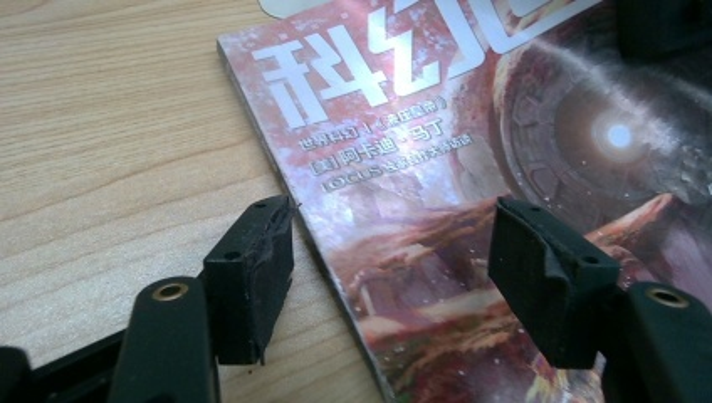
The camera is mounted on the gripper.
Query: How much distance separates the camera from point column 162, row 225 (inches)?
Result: 4.1 in
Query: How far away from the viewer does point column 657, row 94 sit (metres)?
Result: 0.139 m
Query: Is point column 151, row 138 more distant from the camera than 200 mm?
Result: no
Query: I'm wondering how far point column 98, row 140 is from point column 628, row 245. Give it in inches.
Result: 6.7 in
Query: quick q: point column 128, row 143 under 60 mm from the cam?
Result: no
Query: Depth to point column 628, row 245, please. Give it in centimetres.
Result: 11.3 cm
